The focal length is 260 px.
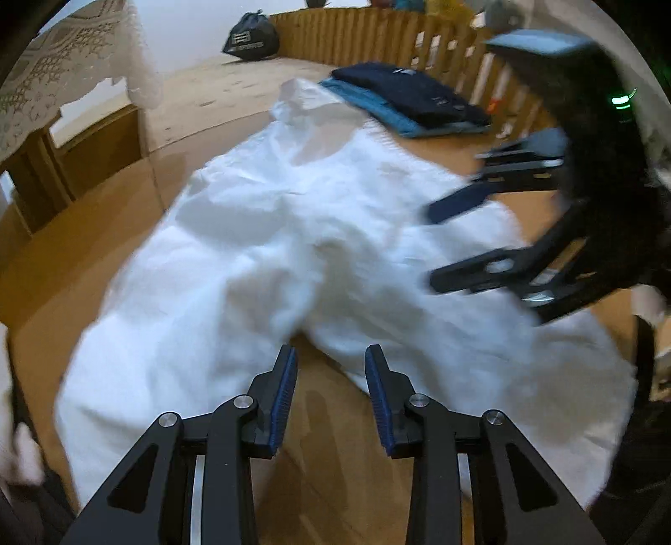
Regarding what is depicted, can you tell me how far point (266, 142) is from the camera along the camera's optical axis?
293mm

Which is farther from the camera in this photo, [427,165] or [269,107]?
[269,107]

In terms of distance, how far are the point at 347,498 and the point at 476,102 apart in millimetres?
767

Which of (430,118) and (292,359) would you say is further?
(430,118)

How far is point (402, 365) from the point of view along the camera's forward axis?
16.4 cm

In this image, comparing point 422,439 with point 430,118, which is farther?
point 430,118

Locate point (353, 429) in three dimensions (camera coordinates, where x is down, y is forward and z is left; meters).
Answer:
(0.091, 0.141, -0.014)

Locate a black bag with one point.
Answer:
(251,40)

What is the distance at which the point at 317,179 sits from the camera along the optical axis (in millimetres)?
259

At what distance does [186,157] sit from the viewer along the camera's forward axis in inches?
11.52

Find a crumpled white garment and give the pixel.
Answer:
[293,234]

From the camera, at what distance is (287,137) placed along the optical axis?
0.998 ft

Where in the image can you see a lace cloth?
[63, 63]

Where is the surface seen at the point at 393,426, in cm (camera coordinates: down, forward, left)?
(4.6, 7.2, -2.0)

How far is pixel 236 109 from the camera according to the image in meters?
0.40

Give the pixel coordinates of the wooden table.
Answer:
[84, 273]

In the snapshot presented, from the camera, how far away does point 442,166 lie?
0.32 meters

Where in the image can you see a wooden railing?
(357, 33)

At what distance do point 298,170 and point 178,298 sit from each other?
0.602 ft

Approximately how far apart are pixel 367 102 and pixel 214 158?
266mm

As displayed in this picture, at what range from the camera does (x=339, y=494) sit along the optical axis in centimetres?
11.7

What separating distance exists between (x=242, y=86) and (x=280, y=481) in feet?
2.57
